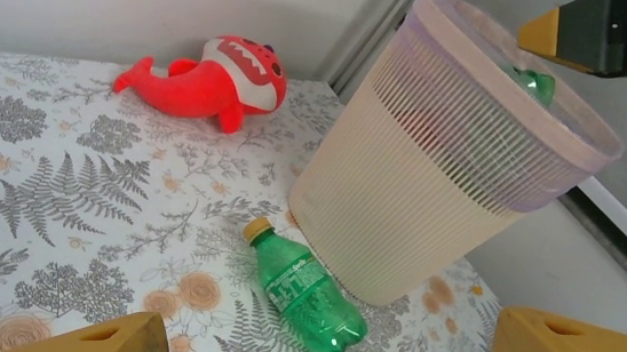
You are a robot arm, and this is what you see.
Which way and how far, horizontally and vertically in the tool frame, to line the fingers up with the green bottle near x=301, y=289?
24 millimeters left and 218 millimeters down
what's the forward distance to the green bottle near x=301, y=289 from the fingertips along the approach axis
265 millimeters
